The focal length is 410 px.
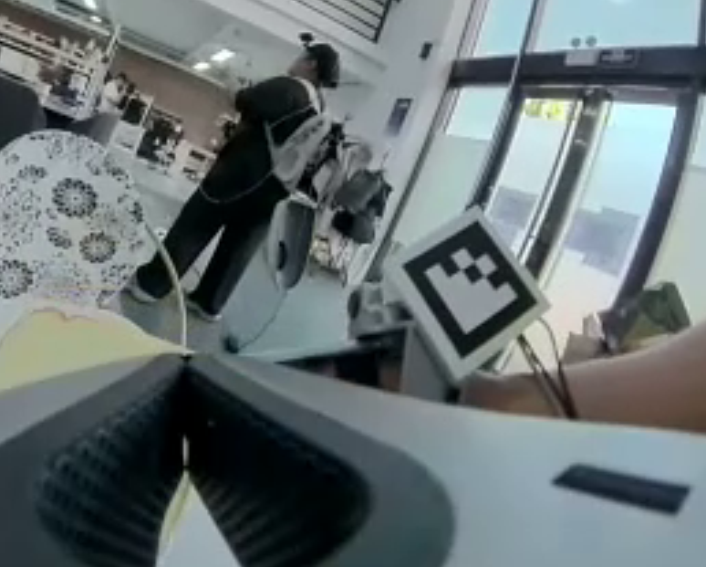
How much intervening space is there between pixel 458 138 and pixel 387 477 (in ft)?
14.857

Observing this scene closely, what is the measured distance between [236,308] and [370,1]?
168.25 inches

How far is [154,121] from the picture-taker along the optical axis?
15.476 feet

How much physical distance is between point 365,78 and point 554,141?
242.9cm

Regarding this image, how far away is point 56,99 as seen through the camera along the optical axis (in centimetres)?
168.1

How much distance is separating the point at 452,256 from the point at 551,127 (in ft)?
12.619

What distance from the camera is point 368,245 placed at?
4.432 meters

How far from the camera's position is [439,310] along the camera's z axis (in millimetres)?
211

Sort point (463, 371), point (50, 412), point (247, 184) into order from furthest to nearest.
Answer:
point (247, 184), point (463, 371), point (50, 412)

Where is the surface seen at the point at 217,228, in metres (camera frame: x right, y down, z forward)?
(-0.636, -0.249, 1.937)

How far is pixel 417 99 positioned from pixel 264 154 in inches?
120.35

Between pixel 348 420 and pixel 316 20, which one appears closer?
pixel 348 420

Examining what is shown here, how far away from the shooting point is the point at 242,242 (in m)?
2.056

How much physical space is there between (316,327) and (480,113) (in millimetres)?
2650

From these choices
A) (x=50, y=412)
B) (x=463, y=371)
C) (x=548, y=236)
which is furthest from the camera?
(x=548, y=236)

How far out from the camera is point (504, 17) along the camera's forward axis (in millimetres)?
3883

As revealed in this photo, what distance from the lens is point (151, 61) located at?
177.38 inches

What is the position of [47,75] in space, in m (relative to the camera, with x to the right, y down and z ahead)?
(-3.095, -2.112, 3.117)

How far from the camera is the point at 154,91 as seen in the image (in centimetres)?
467.3

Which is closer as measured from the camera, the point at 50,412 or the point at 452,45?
the point at 50,412

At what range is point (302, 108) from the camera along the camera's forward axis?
1.750 m

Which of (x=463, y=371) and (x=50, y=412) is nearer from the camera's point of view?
(x=50, y=412)

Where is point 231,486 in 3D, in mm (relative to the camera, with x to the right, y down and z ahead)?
(-26, 51, 101)
